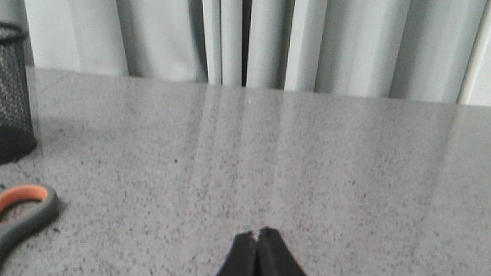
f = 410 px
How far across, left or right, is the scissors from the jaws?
Left: 14.4 cm
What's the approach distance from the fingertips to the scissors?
10.8 cm
